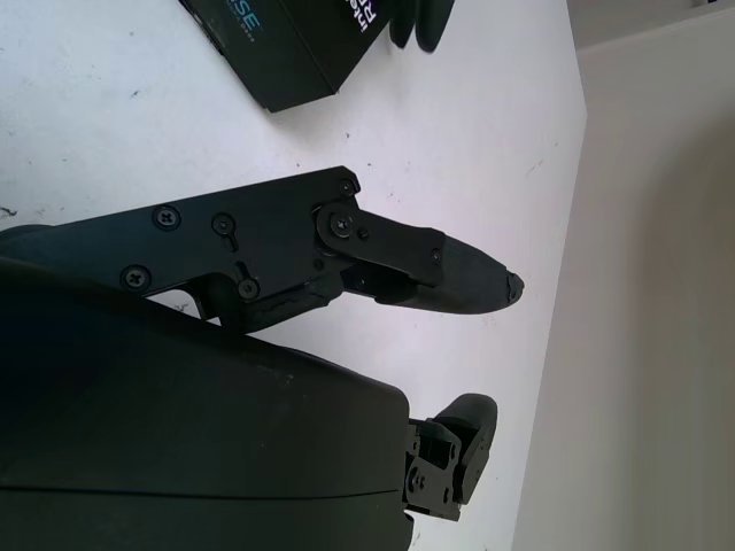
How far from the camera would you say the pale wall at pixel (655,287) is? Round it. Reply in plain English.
The distance between the lens and the pale wall at pixel (655,287) is 80 cm.
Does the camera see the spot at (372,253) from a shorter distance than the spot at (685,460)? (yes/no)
yes
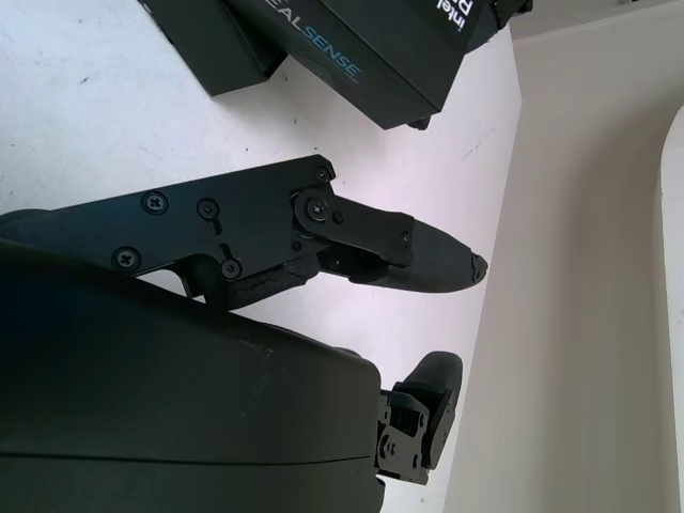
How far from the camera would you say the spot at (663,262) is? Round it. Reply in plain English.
The distance between the lens and the spot at (663,262) is 65 cm.
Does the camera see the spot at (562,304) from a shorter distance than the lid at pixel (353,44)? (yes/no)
no
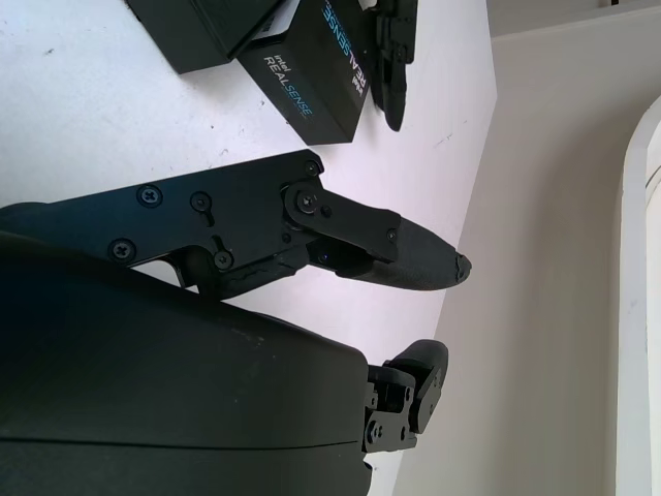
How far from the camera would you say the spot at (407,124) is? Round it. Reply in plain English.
The distance between the lens and the spot at (407,124) is 47 cm.
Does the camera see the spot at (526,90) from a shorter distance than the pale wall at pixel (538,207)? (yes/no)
no
